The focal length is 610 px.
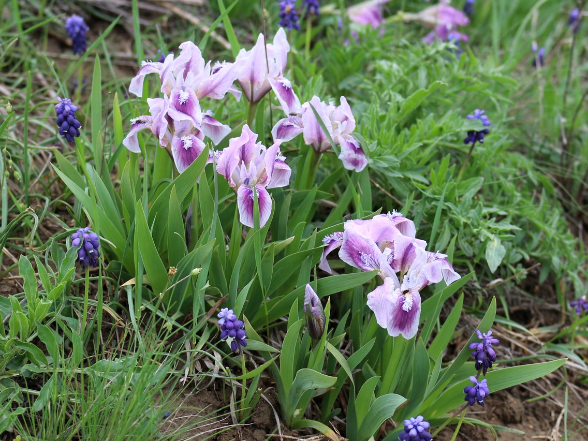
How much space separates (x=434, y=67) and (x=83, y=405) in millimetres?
2104

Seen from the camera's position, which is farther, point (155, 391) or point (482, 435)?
point (482, 435)

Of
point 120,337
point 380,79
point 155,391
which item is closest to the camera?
point 155,391

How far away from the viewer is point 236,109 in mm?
2604

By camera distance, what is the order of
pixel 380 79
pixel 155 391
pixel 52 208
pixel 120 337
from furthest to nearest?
1. pixel 380 79
2. pixel 52 208
3. pixel 120 337
4. pixel 155 391

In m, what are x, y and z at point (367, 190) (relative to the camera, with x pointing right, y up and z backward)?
(0.26, 0.11, -2.21)

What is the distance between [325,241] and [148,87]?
1.39 metres

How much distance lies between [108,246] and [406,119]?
1.39m

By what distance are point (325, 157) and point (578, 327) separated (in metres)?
1.35

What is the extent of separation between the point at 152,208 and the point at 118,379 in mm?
568

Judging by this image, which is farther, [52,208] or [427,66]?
[427,66]

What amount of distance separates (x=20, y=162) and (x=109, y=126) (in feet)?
1.26

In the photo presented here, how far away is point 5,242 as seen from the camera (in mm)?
2023

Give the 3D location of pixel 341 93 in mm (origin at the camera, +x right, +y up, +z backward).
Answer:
(239, 637, -3108)

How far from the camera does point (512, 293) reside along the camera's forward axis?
269 centimetres

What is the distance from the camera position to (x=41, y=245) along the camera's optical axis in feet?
6.72

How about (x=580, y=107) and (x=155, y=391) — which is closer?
(x=155, y=391)

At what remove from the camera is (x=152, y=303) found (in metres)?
1.94

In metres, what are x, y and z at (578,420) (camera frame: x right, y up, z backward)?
(1.12, -0.79, -2.37)

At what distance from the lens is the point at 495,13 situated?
395 cm

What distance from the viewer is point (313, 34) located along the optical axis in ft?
11.2

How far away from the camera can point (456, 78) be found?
9.20 feet

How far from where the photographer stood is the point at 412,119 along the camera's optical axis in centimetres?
282
